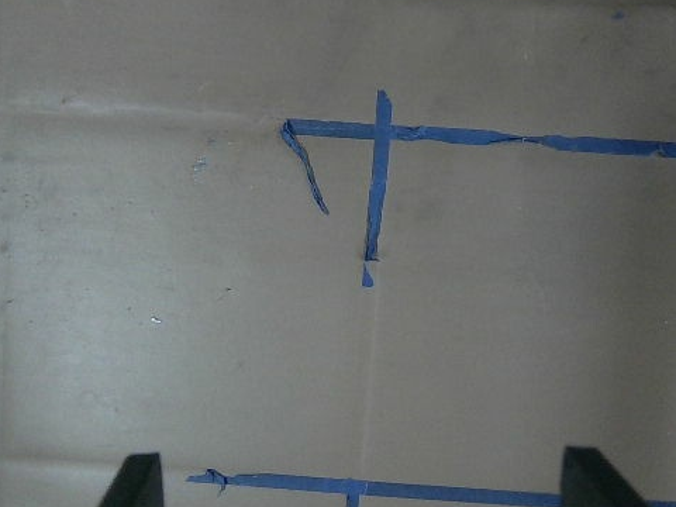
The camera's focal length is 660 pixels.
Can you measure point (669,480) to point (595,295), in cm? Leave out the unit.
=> 14.0
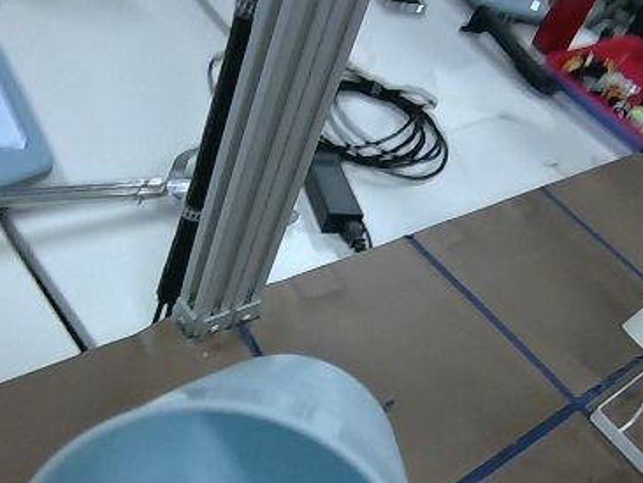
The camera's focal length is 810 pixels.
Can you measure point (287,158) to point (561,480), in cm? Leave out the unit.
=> 35.0
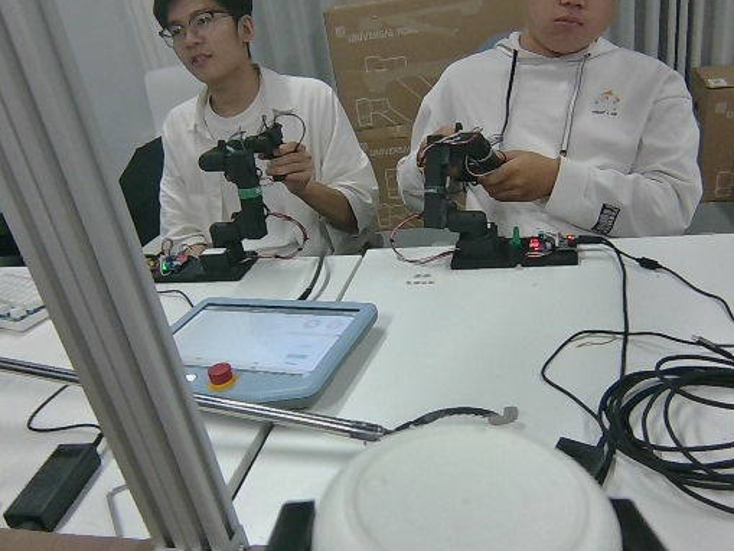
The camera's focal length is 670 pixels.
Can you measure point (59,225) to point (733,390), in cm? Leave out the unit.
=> 66.4
